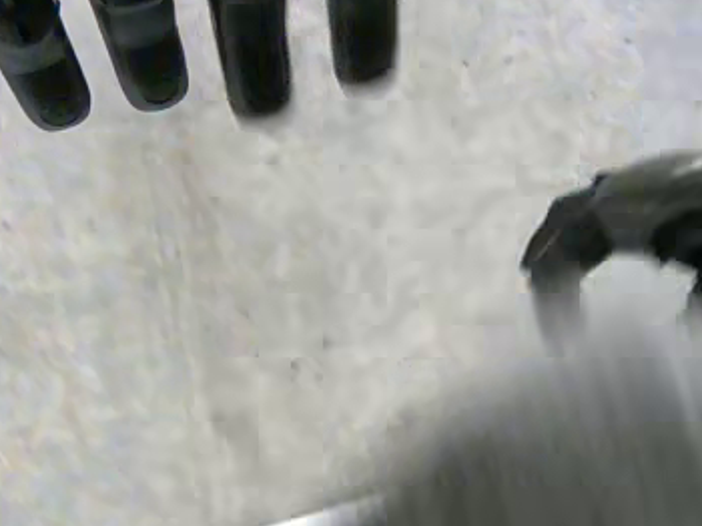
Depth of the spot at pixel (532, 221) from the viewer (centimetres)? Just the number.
90.0

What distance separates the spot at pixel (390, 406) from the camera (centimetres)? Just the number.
82.2

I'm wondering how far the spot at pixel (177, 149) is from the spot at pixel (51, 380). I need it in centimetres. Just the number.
23.9

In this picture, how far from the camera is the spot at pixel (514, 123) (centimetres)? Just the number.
89.9

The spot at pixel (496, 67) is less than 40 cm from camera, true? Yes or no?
no

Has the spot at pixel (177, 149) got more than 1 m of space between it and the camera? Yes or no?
no

